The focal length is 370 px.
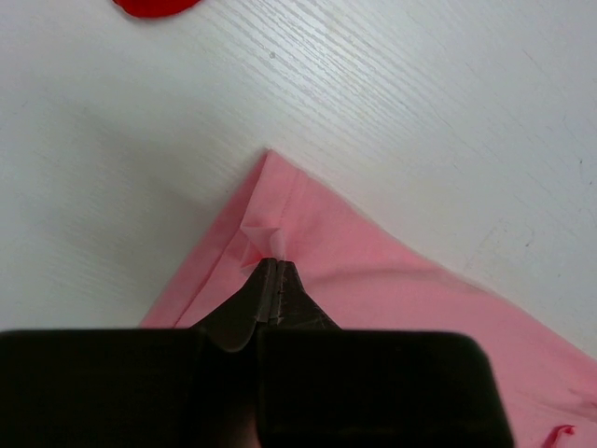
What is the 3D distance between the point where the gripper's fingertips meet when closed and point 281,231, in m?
0.057

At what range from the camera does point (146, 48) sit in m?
0.167

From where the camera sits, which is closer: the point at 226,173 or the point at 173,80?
the point at 173,80

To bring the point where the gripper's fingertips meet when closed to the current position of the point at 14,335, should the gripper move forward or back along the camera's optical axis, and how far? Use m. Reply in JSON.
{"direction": "back", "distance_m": 0.116}

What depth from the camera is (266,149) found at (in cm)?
19.3

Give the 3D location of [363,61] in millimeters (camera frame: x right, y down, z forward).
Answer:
(36, -84, 185)

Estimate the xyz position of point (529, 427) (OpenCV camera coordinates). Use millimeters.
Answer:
(202, 170, 308)

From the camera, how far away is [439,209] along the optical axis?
22.3 cm

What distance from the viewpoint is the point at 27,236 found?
0.618 ft

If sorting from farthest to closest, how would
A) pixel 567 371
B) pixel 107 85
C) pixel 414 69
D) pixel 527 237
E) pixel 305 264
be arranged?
1. pixel 567 371
2. pixel 527 237
3. pixel 305 264
4. pixel 414 69
5. pixel 107 85

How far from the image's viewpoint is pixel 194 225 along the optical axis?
20.1 cm

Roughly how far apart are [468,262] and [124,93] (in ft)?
0.739

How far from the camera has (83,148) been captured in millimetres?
178

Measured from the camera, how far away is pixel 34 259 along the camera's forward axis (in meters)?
0.193

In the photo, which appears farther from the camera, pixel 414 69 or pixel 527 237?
pixel 527 237

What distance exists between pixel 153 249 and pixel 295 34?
0.134 m

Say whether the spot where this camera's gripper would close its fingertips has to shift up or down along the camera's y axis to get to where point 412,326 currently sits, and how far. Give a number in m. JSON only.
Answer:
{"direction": "down", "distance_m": 0.051}

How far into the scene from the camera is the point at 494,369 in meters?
0.276

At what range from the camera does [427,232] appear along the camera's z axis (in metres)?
0.227

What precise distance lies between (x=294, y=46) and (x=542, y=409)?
0.340 metres

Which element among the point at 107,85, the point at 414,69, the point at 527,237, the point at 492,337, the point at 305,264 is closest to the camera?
the point at 107,85

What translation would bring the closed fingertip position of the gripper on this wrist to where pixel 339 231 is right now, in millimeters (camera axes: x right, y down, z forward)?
(33, -14, 66)

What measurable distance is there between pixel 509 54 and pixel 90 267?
0.841 ft

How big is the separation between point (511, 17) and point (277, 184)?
150mm

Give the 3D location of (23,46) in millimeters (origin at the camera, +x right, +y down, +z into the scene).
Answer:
(-117, -79, 158)

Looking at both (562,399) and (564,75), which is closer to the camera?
(564,75)

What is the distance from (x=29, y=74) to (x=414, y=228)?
0.703 feet
